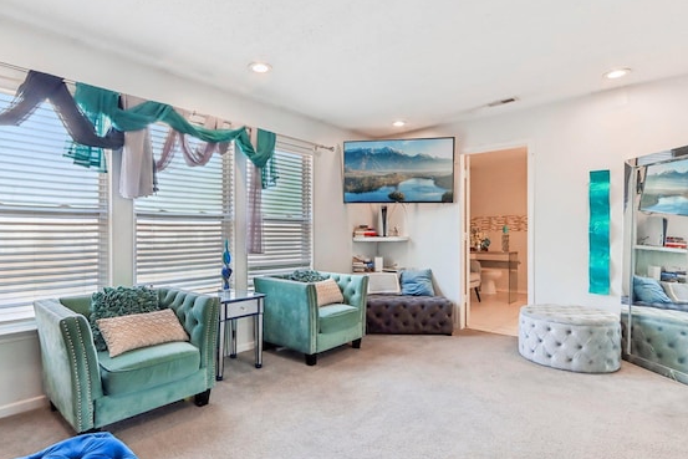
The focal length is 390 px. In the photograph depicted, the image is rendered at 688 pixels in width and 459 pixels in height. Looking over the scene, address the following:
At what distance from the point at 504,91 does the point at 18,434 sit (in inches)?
188

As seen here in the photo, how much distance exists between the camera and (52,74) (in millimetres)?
2762

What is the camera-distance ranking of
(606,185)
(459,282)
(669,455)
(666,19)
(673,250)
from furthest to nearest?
1. (459,282)
2. (606,185)
3. (673,250)
4. (666,19)
5. (669,455)

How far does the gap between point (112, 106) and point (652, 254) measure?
4663 mm

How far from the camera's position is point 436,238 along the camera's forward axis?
5.25 metres

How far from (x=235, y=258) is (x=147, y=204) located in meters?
1.00

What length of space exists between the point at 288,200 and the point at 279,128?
0.81 m

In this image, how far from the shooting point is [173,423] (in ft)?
7.92

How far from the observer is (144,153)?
3.10m

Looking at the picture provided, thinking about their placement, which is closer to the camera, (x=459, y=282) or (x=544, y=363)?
(x=544, y=363)

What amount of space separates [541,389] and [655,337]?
135 cm

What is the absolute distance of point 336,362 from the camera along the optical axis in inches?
143

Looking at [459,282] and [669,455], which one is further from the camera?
[459,282]

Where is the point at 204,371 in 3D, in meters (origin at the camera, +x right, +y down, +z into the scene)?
(-0.96, 0.98, 2.65)

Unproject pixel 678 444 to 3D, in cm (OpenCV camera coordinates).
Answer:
(189, 122, 224)

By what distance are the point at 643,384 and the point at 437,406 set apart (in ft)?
5.83

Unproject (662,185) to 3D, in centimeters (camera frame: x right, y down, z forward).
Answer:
(274, -37, 347)

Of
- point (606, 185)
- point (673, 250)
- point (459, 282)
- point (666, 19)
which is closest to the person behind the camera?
point (666, 19)

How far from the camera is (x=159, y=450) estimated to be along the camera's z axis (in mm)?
2101

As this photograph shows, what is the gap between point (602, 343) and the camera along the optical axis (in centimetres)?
339

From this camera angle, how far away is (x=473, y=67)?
11.4 feet

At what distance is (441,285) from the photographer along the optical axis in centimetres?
516

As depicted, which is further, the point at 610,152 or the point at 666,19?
the point at 610,152
